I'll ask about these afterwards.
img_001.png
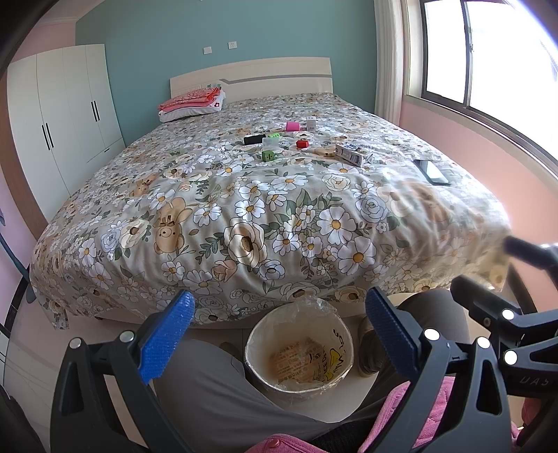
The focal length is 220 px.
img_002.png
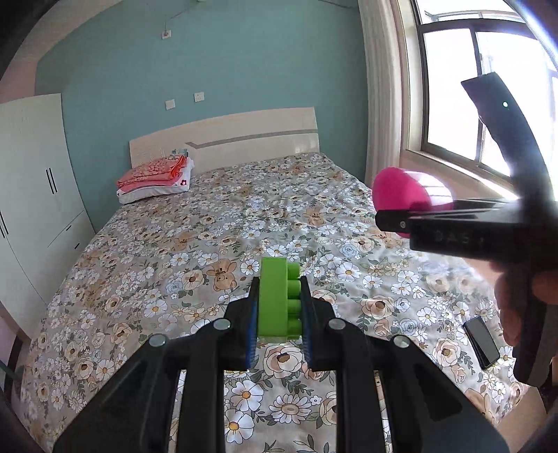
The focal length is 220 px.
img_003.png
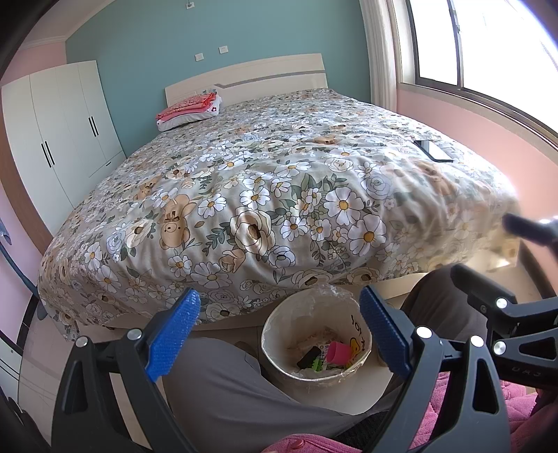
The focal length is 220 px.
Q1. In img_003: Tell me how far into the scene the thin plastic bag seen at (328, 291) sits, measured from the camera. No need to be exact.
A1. 45 centimeters

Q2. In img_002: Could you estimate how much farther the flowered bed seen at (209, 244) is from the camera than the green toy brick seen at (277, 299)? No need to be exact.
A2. 75 centimeters

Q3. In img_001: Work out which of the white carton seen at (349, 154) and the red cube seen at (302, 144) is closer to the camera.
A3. The white carton

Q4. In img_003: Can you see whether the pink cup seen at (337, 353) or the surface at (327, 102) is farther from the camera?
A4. The surface at (327, 102)

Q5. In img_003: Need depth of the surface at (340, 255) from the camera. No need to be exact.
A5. 39 centimeters

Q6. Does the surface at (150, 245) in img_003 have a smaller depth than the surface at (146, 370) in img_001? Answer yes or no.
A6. No

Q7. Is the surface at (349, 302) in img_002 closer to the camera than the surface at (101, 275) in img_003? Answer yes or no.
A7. No

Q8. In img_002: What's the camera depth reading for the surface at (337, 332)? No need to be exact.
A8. 7 centimeters

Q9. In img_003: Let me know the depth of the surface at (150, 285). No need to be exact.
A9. 39 centimeters

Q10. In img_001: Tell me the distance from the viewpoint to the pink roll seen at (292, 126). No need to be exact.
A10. 82 centimeters

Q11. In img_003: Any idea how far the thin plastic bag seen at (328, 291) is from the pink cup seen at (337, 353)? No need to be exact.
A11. 22 centimeters

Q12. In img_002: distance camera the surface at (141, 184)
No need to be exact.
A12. 133 centimeters

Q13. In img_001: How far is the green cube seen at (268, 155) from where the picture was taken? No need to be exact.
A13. 62 centimeters

